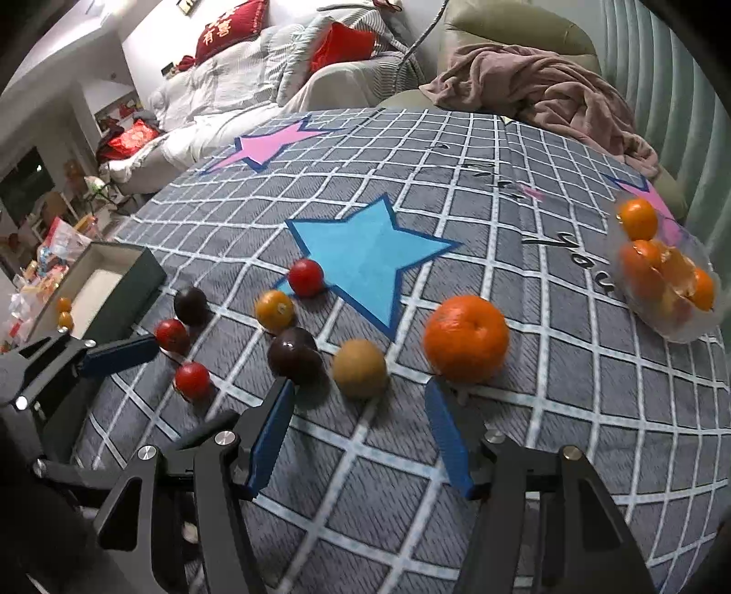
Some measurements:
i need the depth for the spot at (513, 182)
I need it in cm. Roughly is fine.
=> 22 centimetres
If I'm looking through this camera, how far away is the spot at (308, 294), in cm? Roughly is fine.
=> 17 centimetres
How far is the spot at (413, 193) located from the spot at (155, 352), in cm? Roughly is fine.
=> 23 centimetres
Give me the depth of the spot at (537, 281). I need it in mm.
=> 152 millimetres
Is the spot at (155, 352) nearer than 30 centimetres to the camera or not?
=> yep
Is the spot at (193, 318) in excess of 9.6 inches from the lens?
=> nope
